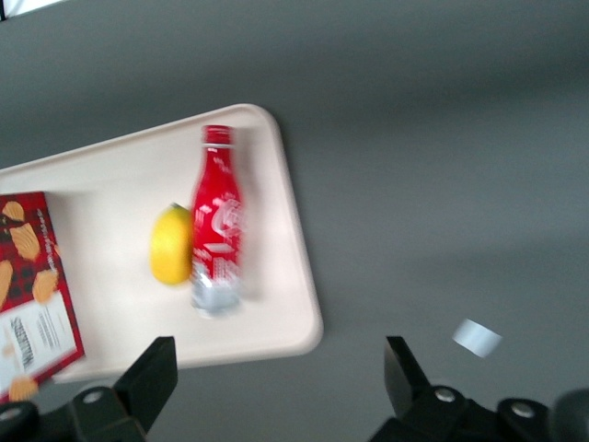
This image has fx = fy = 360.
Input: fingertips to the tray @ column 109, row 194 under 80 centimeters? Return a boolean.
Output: true
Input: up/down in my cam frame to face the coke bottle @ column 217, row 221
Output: up
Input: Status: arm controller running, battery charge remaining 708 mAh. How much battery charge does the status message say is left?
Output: The status message says 708 mAh of charge is left.
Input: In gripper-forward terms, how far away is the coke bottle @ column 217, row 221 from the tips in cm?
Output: 19.5 centimeters
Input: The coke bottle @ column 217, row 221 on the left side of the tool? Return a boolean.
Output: true
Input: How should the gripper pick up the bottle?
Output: Grip it gently around the middle so it isn't crushed and doesn't slip.
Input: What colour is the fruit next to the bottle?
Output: Yellow
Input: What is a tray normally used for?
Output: Holding and carrying items
